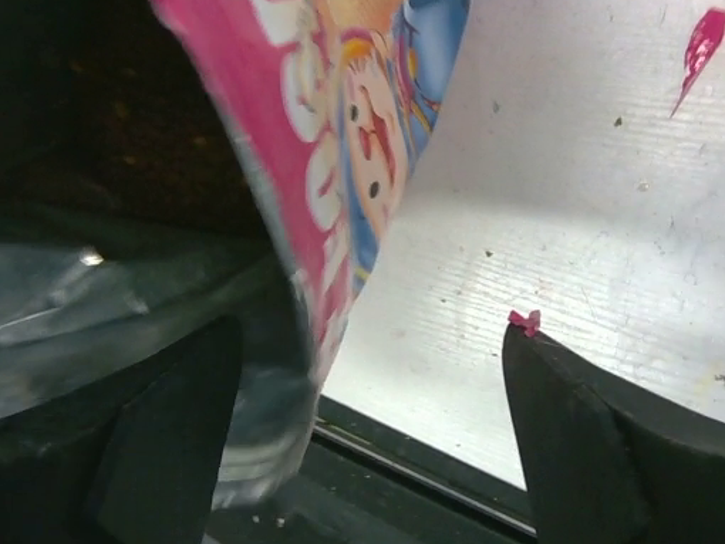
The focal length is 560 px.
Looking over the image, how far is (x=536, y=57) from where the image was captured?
30.9 centimetres

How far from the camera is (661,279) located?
287 mm

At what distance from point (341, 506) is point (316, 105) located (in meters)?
0.36

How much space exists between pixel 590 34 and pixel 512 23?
45mm

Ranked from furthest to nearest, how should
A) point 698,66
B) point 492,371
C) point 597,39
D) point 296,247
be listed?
point 492,371 > point 597,39 > point 698,66 > point 296,247

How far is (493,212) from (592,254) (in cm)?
6.2

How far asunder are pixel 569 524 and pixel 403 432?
11.63 inches

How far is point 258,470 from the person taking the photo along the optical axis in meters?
0.14

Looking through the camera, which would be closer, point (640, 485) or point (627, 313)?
point (640, 485)

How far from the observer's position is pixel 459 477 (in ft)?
1.20

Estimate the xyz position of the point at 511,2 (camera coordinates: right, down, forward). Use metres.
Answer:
(0.085, -0.155, 0.313)

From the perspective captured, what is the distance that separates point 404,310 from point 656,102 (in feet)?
0.63

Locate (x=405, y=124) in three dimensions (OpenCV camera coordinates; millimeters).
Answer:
(18, -60, 224)

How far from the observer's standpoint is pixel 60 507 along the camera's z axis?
0.07 meters

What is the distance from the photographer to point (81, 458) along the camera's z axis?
0.231ft

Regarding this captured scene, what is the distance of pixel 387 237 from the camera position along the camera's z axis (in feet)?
1.23

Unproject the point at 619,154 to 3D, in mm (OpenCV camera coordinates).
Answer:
(137, -63, 291)

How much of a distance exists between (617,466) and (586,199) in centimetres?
25.1

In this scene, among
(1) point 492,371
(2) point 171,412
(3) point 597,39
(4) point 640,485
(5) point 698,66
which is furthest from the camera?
(1) point 492,371

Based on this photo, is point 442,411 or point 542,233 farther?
point 442,411

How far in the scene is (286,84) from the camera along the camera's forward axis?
120 millimetres

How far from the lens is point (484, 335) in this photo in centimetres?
34.5

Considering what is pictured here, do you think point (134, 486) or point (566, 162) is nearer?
point (134, 486)
